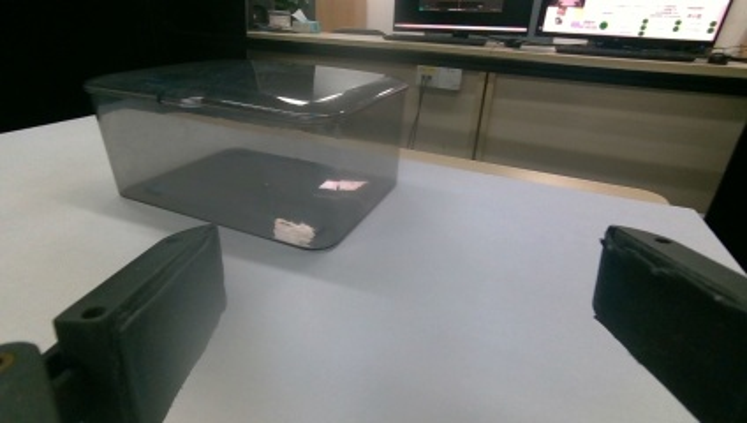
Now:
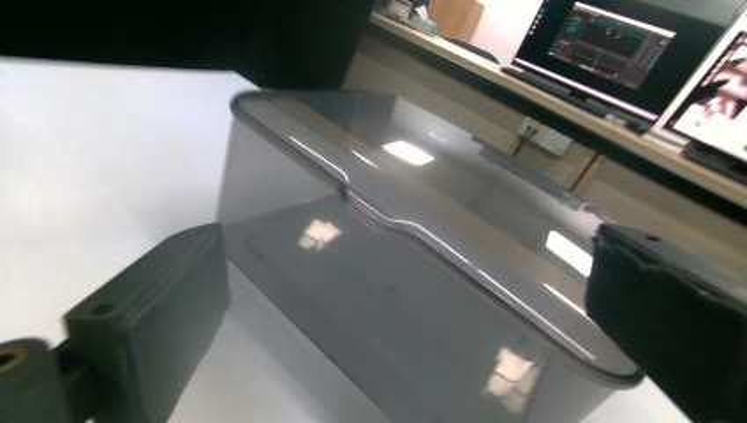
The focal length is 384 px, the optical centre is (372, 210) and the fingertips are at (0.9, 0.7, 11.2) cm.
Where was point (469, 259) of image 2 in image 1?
[239, 101]
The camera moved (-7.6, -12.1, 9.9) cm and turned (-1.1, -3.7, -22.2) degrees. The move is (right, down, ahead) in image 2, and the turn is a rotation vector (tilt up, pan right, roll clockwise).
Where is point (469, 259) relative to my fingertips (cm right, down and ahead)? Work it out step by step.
Same point in image 1: (239, 101)
Lens distortion: small
Corrected for the turn = (239, 101) rotated by (1.1, 3.7, 22.2) degrees = (316, 58)
Disparity in y = 58 - 259 = -201 px
Pixels from centre = 58 - 210 = -152 px
Depth = (focal length × move down - pixels from centre × move ahead) / disparity = (384 × (-12.1) - (-152) × 9.9) / (-201) = (-4646.4 - (-1504.8)) / (-201) = -3141.6 / (-201) = 15.6 cm
Right of the camera = (x - centre x) × depth / focal length = (469 - 372) × 15.6 / 384 = 3.9 cm
Down from the camera = (y - centre y) × depth / focal length = (259 - 210) × 15.6 / 384 = 2.0 cm
Offset = (right, down, depth) - fingertips = (3.9, 2.0, 15.6) - (0.9, 0.7, 11.2) = (3.0, 1.3, 4.4) cm
Would closing now pinch that exact spot? no
